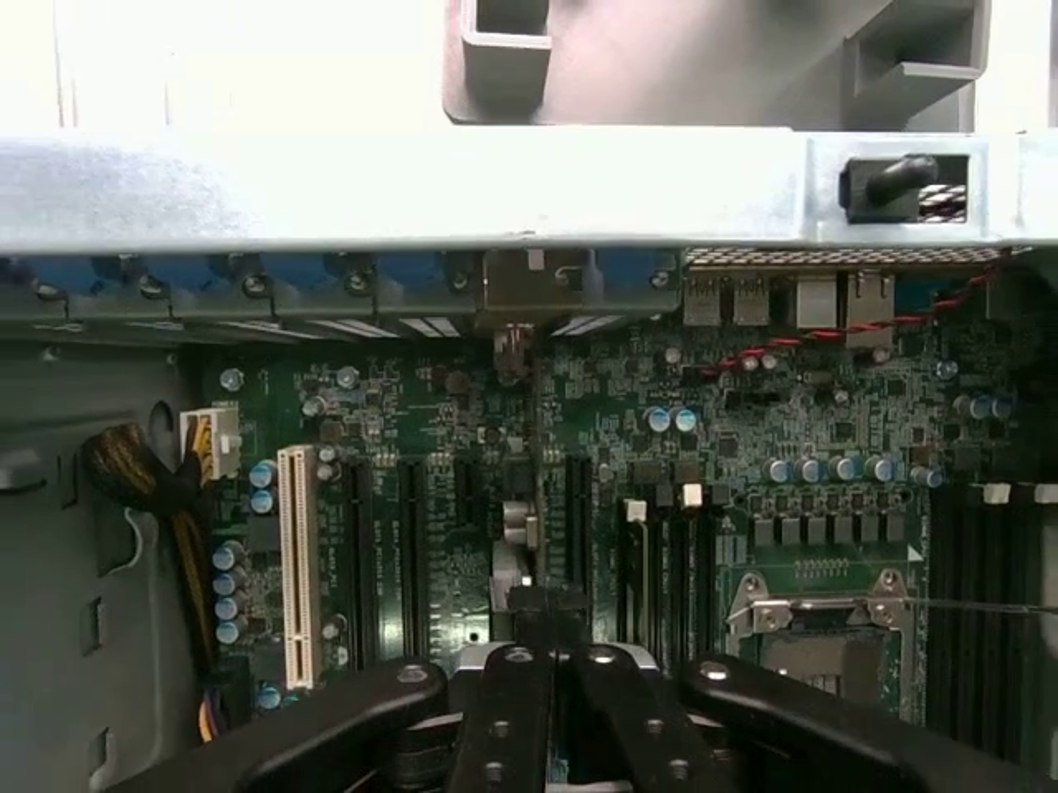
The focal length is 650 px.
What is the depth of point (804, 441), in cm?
25.0
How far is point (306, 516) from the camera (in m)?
0.23
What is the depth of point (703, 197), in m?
0.09
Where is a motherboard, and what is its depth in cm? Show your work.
Location: (736, 511)
Edge pixels: (215, 548), (930, 511)
Apparent size = √((930 - 215)² + (548 - 511)²) = 716 px
Physical size ≈ 27.3 cm
Depth = focal length × physical size / apparent size = 650 × 27.3 / 716 = 24.8 cm
